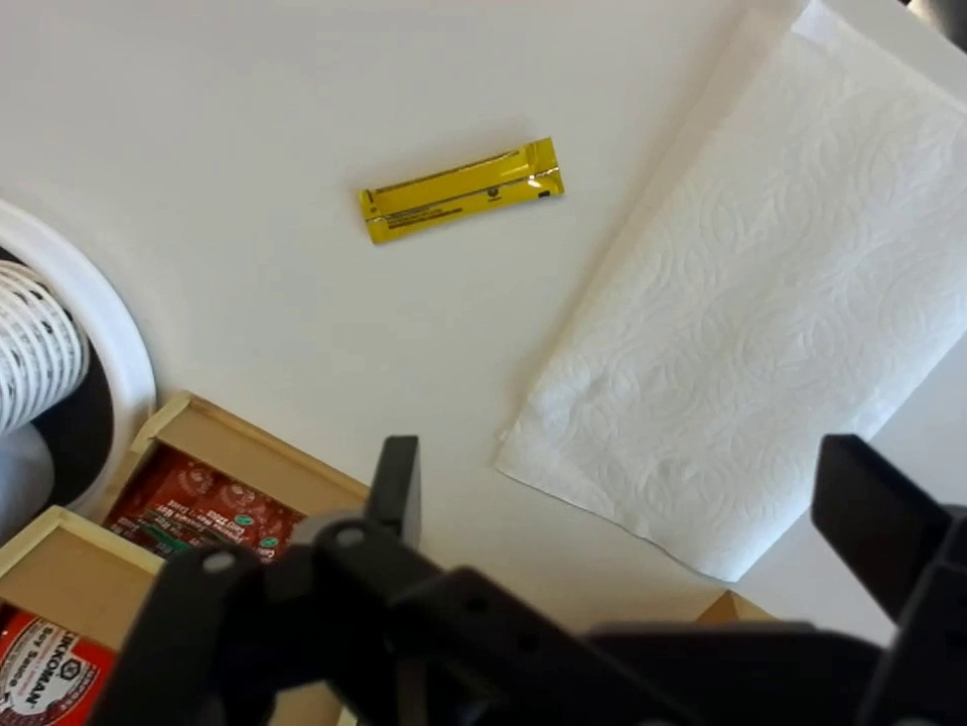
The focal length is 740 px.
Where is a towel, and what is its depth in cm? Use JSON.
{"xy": [791, 333], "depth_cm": 39.5}
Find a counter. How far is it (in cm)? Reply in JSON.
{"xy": [257, 92], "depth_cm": 38.7}
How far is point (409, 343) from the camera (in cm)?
43.1
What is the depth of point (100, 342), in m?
0.419
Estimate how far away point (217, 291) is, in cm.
43.1
